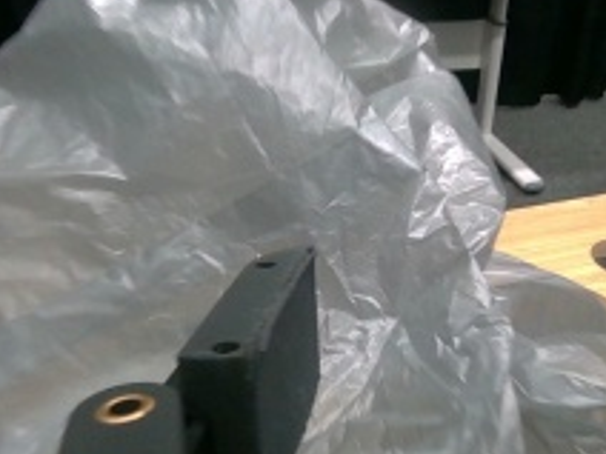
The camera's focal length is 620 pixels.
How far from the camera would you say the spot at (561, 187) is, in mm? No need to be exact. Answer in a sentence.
I'd say 1728 millimetres.
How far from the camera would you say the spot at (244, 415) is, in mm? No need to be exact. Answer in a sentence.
I'd say 73 millimetres.
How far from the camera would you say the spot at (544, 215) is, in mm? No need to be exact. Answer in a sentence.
I'd say 485 millimetres.
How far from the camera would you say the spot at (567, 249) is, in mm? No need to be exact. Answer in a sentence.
I'd say 447 millimetres.
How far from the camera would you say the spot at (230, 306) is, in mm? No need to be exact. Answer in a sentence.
I'd say 86 millimetres.
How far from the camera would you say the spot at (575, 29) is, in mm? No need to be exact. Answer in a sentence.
I'd say 2113 millimetres.
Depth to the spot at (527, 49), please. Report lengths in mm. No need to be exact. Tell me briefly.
2102 millimetres from the camera.
